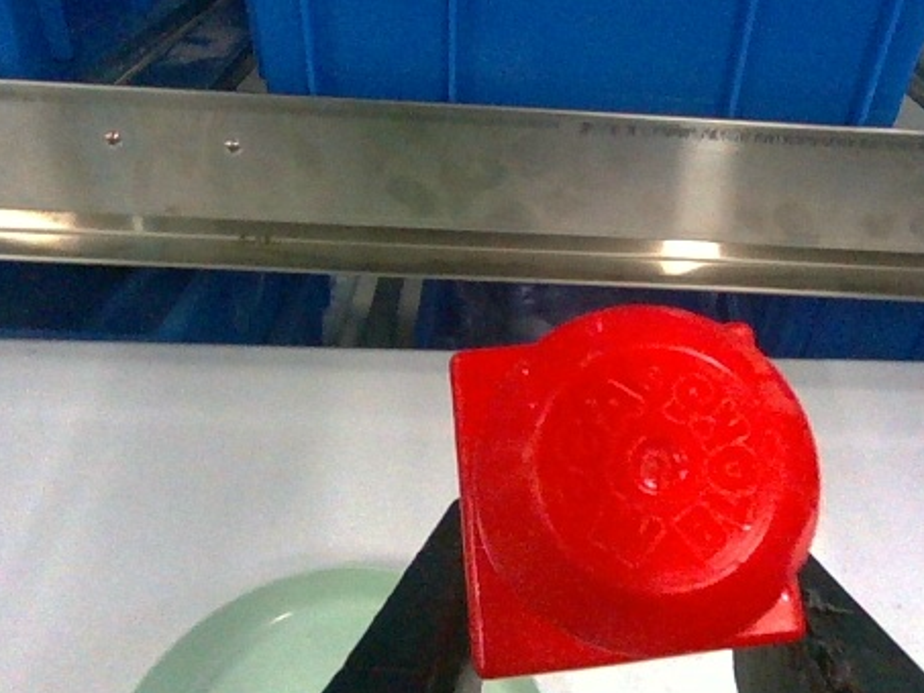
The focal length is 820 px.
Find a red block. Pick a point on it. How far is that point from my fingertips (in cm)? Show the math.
Where the fingertips would meet: at (606, 528), depth ≈ 10.1 cm
Red block: at (637, 457), depth ≈ 6.7 cm
Forward = object depth − fingertip depth = 6.7 − 10.1 = -3.4 cm
Right of the fingertips ≈ 0.0 cm
Down from the fingertips ≈ -1.4 cm
Straight-line distance = √(forward² + right² + down²) = √((-3.4)² + 0.0² + (-1.4)²) = 3.7 cm
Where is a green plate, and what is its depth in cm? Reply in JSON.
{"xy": [253, 665], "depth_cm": 36.7}
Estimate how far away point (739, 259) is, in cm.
44.4
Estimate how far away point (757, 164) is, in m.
0.41
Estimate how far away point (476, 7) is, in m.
0.36
